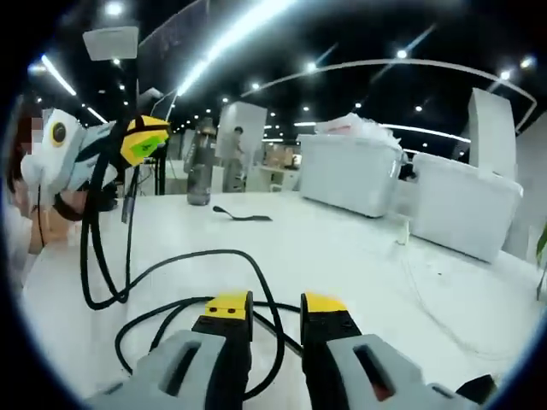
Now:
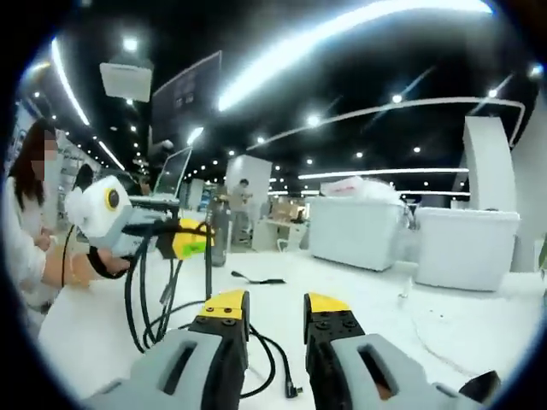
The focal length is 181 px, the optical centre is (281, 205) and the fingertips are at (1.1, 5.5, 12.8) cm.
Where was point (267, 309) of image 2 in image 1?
[249, 245]
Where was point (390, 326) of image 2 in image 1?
[383, 277]
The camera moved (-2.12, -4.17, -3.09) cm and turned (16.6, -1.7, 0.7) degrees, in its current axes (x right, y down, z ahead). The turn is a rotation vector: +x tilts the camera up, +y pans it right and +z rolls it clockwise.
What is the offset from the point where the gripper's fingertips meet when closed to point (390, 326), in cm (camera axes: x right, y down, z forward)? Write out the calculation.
Same point in image 1: (383, 277)
Lens distortion: too large to triangulate
Depth ≈ 21.8 cm
Right of the camera ≈ 18.9 cm
Down from the camera ≈ 21.1 cm
From the fingertips = (right, down, depth) - fingertips = (18.9, 21.1, 21.8) - (1.1, 5.5, 12.8) = (17.8, 15.6, 9.0) cm
Between the fingers? no
